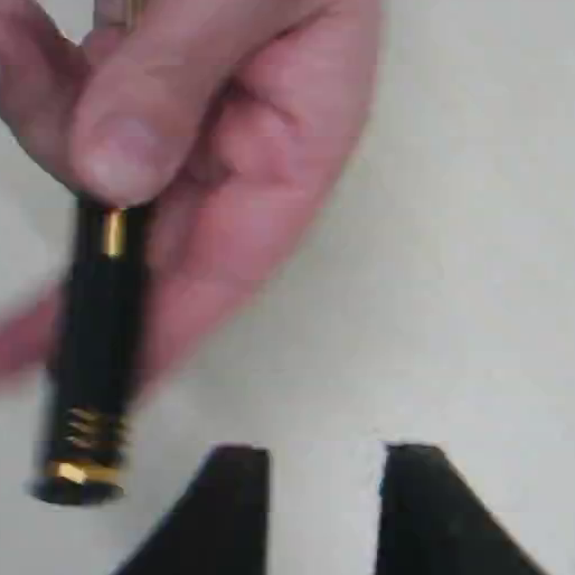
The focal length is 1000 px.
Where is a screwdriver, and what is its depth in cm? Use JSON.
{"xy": [93, 347], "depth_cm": 18.0}
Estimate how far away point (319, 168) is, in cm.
19.8
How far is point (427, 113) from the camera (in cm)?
35.8
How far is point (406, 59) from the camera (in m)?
0.36
